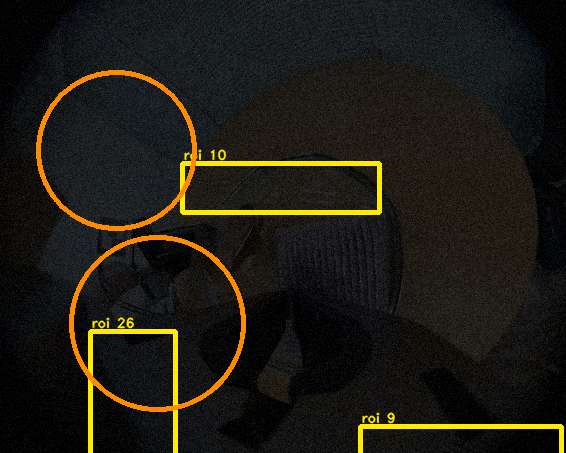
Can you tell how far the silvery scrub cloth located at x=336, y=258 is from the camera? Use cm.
9.9 cm
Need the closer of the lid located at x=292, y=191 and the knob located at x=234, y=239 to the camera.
The knob
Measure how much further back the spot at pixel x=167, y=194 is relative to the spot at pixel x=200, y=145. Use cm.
35.7 cm
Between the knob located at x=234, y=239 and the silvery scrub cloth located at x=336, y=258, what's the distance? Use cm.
9.2 cm
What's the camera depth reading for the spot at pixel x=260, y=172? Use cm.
24.7 cm
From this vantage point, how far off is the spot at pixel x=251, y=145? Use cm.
30.6 cm
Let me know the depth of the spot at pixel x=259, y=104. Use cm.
39.5 cm
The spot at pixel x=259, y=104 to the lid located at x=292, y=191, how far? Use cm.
45.2 cm
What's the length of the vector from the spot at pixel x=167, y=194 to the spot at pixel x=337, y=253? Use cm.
200.4 cm
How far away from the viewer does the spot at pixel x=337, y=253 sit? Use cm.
9.9 cm
